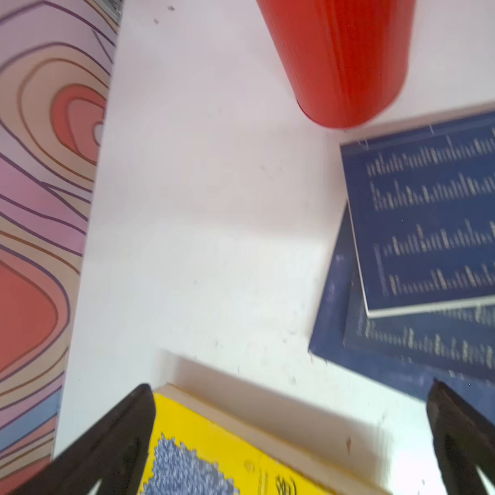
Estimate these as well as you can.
Project the fingertip-to-yellow book @ [202, 459] vector onto the approach axis: how long is it?
[A] 28 centimeters
[B] 17 centimeters
[C] 10 centimeters
[D] 6 centimeters
D
The gripper needs to line up with the yellow book @ [202, 459]; what side-to-side move does that take?
[A] left 7 centimeters
[B] right 7 centimeters
A
What up/down adjustment of the end effector, in its own frame, centers it on the yellow book @ [202, 459]?
[A] down 16 centimeters
[B] up 16 centimeters
A
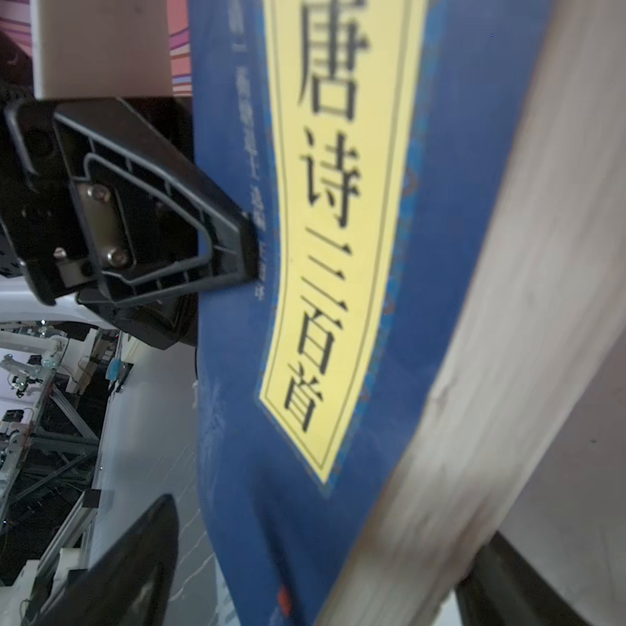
What up/down adjustment of the end effector, in its own frame, centers it on the yellow label @ [341, 48]?
[A] up 10 centimeters
[B] down 10 centimeters
A
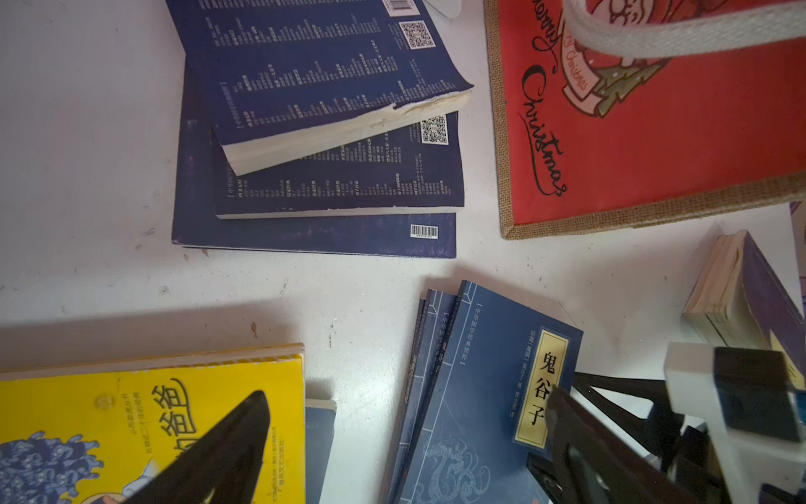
What up/down adjustment of the end effector, in its own frame, centers it on the yellow book @ [96, 426]?
[A] down 6 centimeters
[B] up 6 centimeters
A
